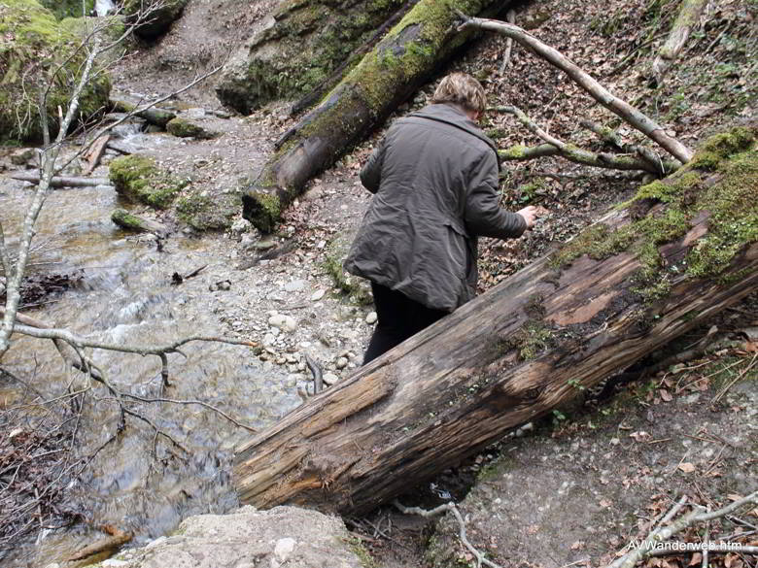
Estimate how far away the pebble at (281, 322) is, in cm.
571.1
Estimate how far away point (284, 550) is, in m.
2.533
